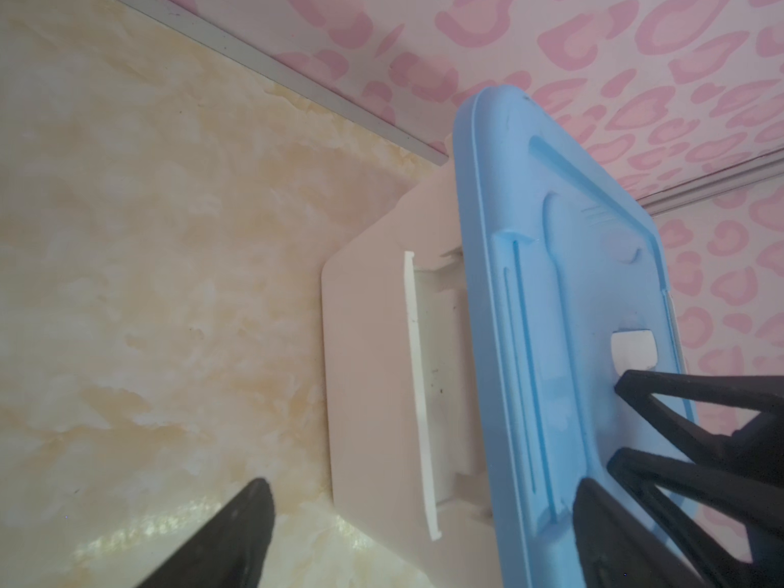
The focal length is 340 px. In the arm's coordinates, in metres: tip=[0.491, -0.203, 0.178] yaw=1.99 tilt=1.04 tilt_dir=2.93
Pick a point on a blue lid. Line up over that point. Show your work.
Blue lid: at (563, 253)
Spot straight below the gripper: (218, 456)
Offset right in the image ~ 0.083 m
Offset up in the image ~ 0.091 m
Image right, in the arm's axes = (cos(yaw), sin(yaw)) = (cos(1.99), sin(1.99)) = (-0.407, 0.913)
Image up, in the arm's axes = (-sin(yaw), cos(yaw)) = (-0.913, -0.407)
Move = offset right * image right + offset up * image up = 0.083 * (-0.407, 0.913) + 0.091 * (-0.913, -0.407) = (-0.117, 0.039) m
New position = tip + move = (0.491, -0.203) + (-0.117, 0.039) = (0.374, -0.164) m
Length of the move = sqrt((-0.117)**2 + 0.039**2) = 0.123 m
Already lined up (within 0.02 m)? 0.123 >= 0.02, so no
